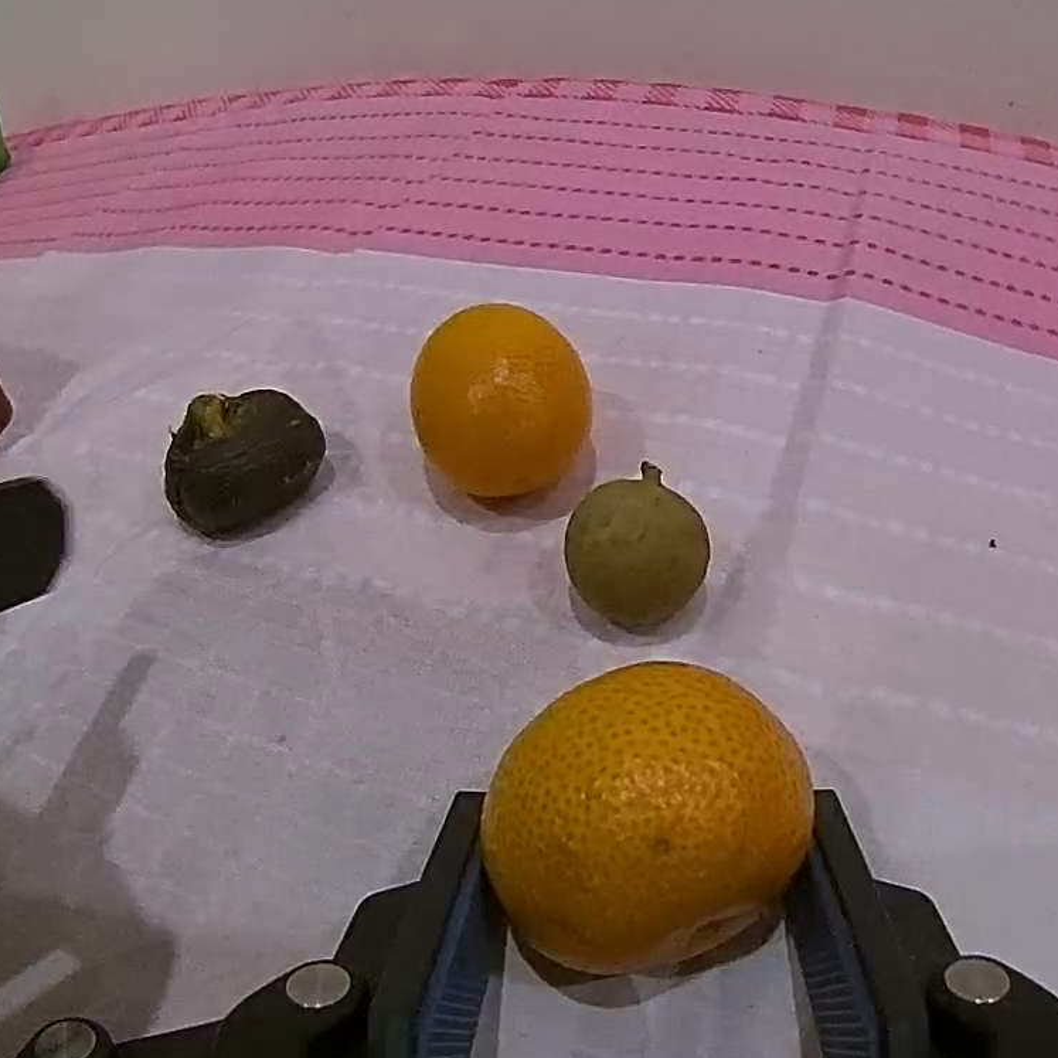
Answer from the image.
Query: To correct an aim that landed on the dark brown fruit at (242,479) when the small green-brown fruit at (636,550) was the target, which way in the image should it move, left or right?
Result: right
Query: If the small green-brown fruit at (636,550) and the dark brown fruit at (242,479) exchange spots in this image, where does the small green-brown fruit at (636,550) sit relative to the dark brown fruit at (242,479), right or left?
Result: left
